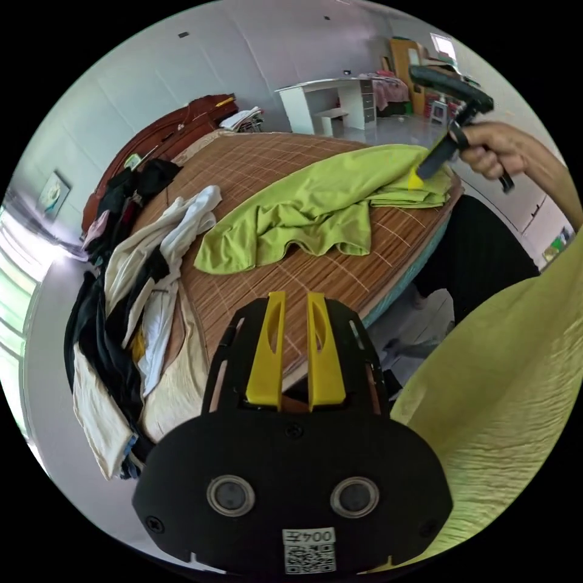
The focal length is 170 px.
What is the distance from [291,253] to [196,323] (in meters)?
0.269

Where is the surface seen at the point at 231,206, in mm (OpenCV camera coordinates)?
(-209, -301, 500)

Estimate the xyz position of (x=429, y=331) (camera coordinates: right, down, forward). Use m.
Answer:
(0.691, 0.177, 0.702)

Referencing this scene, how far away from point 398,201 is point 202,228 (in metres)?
0.562

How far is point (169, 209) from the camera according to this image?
1.811 ft

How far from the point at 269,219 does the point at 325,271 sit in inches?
7.63

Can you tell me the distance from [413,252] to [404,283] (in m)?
0.058

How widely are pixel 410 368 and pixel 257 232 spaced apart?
2.421 feet

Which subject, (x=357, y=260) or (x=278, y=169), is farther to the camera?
(x=278, y=169)

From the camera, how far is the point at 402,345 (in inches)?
24.67

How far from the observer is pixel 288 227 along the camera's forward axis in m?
0.368

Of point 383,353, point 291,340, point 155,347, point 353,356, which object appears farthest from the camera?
point 383,353

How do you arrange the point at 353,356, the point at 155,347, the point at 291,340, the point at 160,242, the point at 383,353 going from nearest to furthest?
1. the point at 353,356
2. the point at 291,340
3. the point at 155,347
4. the point at 160,242
5. the point at 383,353

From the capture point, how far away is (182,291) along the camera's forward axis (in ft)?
1.401

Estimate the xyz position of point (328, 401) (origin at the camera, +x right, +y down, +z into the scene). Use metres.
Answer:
(0.013, 0.041, 0.060)

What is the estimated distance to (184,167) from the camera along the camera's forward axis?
1081mm

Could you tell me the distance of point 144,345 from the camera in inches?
14.63

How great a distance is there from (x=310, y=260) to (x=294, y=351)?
16.3 centimetres

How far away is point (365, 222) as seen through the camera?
297 mm

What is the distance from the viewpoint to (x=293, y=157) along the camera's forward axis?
526 mm

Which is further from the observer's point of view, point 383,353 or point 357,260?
point 383,353

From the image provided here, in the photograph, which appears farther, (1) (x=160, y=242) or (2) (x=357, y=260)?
(1) (x=160, y=242)

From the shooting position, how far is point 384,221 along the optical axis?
0.292m
